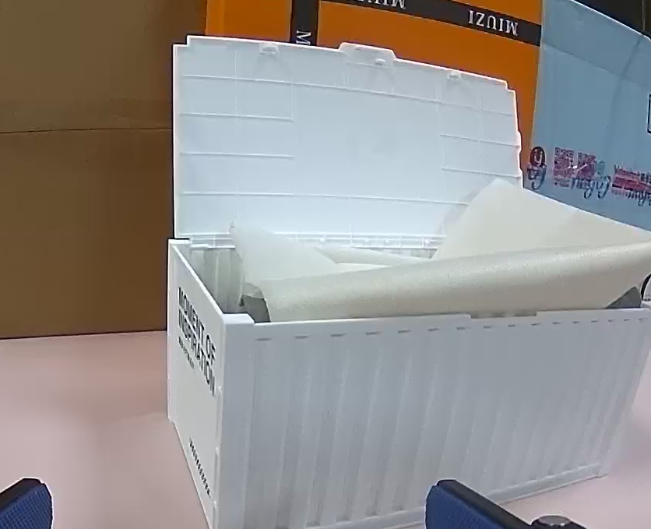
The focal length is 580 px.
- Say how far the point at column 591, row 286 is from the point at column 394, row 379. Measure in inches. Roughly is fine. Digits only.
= 4
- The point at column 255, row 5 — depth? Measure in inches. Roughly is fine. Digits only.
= 11
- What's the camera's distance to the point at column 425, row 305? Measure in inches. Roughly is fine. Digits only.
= 8
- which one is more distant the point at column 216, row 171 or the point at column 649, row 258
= point at column 216, row 171
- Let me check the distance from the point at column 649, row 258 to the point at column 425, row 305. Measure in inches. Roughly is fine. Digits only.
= 4
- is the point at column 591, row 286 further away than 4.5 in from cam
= Yes
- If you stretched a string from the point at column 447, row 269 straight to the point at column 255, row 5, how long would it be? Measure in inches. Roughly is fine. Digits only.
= 7
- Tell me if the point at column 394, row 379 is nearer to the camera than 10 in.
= Yes
